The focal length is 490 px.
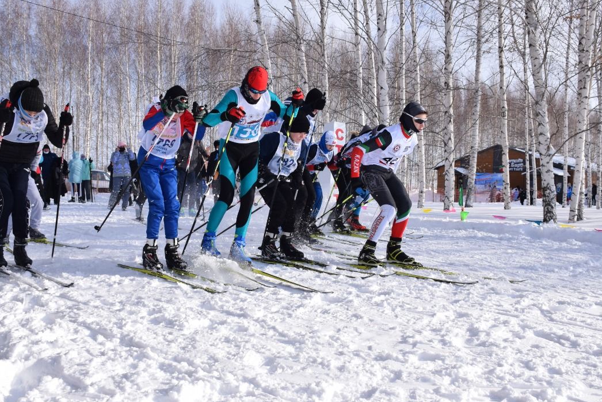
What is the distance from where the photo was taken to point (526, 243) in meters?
7.16

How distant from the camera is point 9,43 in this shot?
27.0m

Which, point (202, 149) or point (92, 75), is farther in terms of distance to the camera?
point (92, 75)

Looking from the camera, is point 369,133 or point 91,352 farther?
point 369,133

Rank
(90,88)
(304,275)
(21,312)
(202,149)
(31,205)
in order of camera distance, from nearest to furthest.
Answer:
1. (21,312)
2. (304,275)
3. (31,205)
4. (202,149)
5. (90,88)

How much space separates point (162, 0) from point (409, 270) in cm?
2484

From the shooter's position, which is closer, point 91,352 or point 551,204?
point 91,352

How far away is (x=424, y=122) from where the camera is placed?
17.1ft

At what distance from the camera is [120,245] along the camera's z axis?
6.02 metres

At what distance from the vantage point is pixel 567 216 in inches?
547

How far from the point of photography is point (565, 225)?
334 inches

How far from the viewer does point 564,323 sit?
300 cm

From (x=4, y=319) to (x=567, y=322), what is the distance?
11.2ft

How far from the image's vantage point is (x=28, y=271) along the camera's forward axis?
4175 millimetres

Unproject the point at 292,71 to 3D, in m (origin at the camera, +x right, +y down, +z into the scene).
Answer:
(-0.49, -7.11, 26.86)

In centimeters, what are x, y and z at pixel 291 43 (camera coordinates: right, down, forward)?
(-26, -431, 1335)

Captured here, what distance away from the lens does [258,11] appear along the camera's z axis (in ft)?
40.7

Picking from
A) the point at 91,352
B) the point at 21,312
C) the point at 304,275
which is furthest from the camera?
the point at 304,275

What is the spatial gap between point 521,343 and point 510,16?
10304 millimetres

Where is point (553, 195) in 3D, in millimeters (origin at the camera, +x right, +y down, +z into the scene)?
(5153, -110, 9870)

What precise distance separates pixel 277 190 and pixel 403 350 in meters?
3.17

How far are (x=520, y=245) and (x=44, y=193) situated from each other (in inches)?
410

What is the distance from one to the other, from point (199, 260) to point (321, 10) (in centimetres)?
1085
